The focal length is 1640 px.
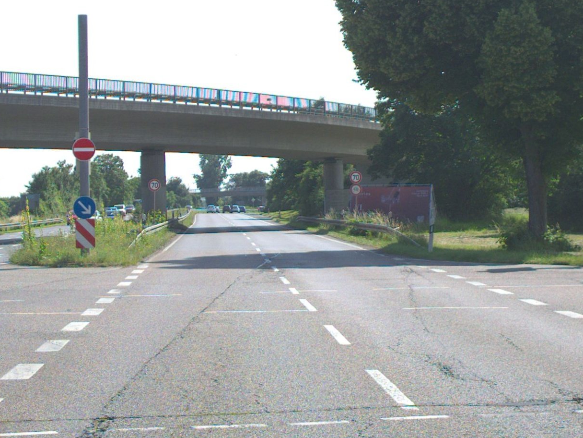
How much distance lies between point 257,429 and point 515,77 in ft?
132

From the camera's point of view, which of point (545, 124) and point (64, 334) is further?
point (545, 124)

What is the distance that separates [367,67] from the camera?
186 ft

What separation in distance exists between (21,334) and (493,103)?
1436 inches

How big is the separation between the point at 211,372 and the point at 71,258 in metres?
27.3

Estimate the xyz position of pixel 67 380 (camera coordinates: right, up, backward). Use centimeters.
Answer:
(-198, -141, -1445)

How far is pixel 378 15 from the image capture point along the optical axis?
174 ft

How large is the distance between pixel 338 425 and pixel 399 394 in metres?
1.95

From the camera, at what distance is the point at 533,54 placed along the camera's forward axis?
49079 mm

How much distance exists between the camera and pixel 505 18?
2033 inches

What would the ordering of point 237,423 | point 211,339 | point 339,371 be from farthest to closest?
point 211,339 → point 339,371 → point 237,423

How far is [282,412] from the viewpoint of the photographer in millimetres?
12109

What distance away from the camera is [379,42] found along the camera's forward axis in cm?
5274

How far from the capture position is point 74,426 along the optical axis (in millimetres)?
11357

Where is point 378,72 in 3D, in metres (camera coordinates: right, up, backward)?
(2.96, 4.98, -56.44)

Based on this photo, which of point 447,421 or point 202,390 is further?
point 202,390

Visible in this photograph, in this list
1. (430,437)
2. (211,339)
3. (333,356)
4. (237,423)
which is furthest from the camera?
(211,339)

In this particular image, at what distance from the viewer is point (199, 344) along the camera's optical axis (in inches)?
718

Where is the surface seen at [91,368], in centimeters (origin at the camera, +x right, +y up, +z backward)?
(-189, -140, -1548)

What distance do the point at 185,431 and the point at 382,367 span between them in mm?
4657

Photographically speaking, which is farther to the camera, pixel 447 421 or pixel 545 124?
pixel 545 124

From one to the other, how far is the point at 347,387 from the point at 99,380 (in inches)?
89.6

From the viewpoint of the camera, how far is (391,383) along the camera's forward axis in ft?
46.5
